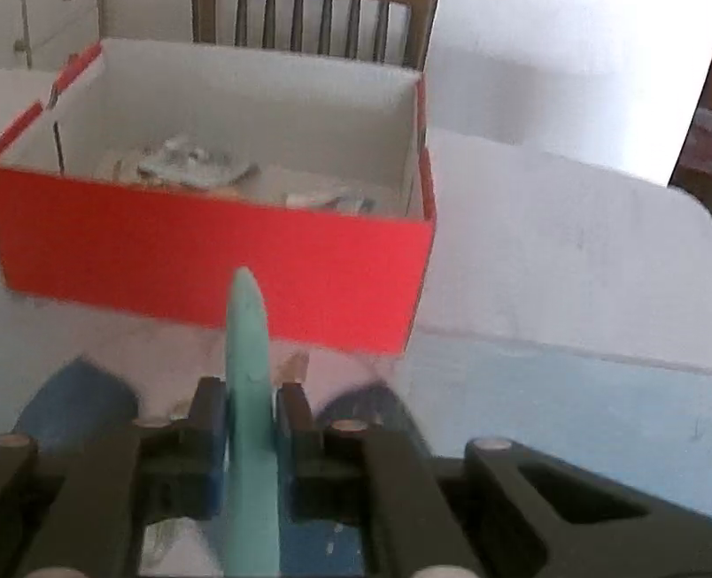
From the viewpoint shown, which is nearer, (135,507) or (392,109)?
(135,507)

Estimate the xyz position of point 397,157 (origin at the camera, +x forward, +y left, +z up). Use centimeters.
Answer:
(55.4, -3.6, 11.2)

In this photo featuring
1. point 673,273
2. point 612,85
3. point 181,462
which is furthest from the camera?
point 612,85

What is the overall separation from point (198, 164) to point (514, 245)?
26.2cm

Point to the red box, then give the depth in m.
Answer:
(207, 248), 0.372 m

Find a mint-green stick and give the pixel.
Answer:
(251, 434)

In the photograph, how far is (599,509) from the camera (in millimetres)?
77

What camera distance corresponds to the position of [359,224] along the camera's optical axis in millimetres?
354

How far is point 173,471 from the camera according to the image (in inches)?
3.62

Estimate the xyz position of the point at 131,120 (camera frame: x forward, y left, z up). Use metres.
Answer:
(0.542, 0.196, 0.148)

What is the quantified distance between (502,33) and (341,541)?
3.692ft

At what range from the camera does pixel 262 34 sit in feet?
3.880

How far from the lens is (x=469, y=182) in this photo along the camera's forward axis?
0.597m

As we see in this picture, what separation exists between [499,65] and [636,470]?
1.034 metres

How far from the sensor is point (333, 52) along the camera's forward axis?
4.014 feet

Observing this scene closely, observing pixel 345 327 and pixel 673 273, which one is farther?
pixel 673 273

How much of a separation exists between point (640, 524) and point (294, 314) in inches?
13.57

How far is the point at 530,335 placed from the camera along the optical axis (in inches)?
18.04

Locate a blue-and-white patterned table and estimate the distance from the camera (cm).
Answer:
(579, 434), 39.7 cm

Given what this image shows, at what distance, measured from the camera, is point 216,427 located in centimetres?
10.5
